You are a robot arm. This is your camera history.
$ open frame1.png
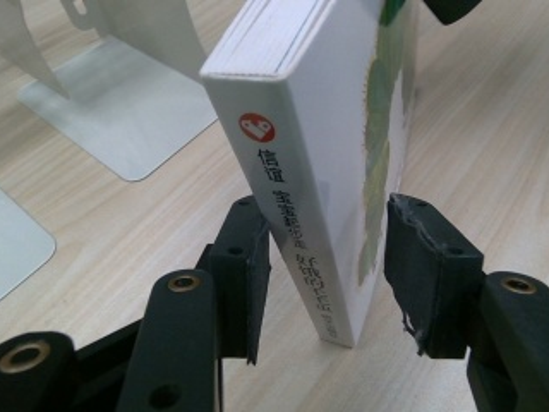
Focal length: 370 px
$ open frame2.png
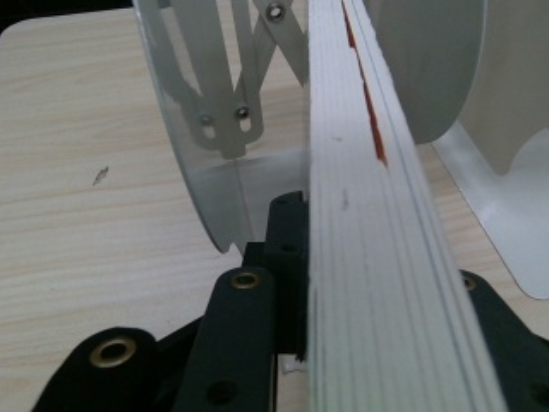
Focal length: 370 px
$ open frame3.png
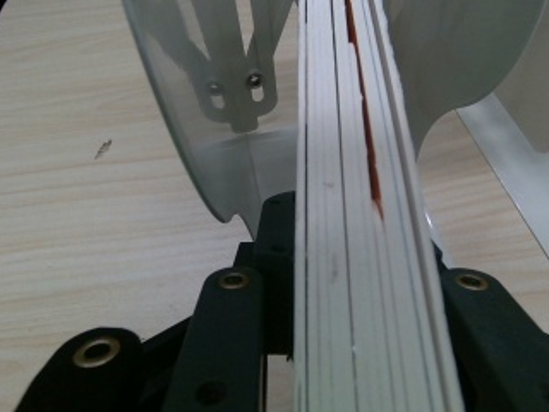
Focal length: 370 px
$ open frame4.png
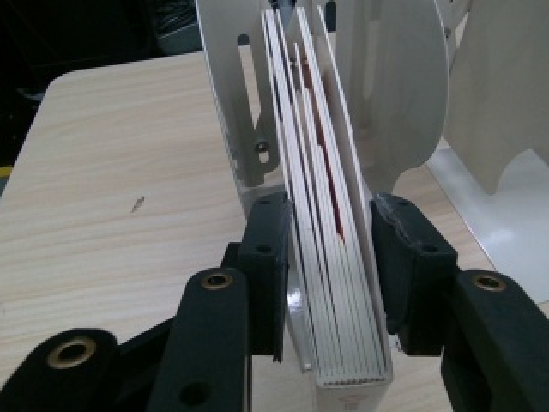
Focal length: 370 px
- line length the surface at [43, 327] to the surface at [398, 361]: 0.208 m
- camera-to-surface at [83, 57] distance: 1.307 m
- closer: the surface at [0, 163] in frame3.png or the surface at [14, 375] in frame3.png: The surface at [14, 375] in frame3.png
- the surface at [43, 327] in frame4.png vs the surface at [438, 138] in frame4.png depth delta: 0.091 m
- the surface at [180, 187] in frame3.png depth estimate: 0.216 m
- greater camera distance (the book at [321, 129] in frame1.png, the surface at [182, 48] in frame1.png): The surface at [182, 48] in frame1.png
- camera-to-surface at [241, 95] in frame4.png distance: 0.209 m
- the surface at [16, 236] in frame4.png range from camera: 0.279 m
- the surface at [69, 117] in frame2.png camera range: 0.286 m
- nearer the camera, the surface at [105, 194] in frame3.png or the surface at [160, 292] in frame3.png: The surface at [160, 292] in frame3.png
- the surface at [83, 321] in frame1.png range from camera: 0.173 m
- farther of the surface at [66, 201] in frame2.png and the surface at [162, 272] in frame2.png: The surface at [66, 201] in frame2.png
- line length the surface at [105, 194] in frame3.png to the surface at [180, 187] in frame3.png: 0.043 m
